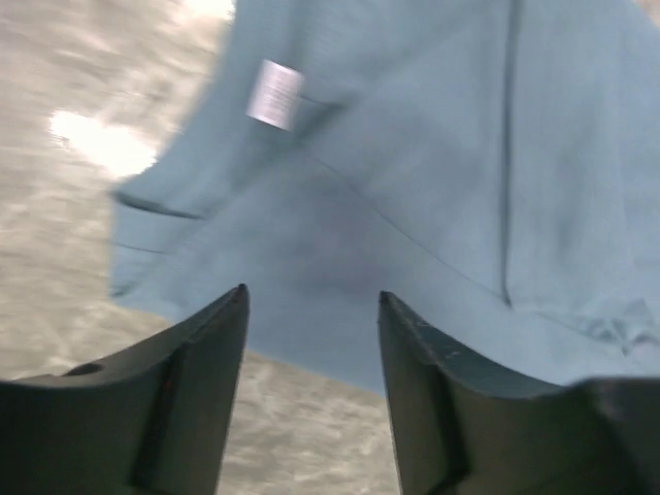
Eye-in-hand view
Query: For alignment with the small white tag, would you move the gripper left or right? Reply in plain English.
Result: Left, judging by the image.
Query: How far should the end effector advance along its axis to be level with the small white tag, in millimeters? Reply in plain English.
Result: 93 millimeters.
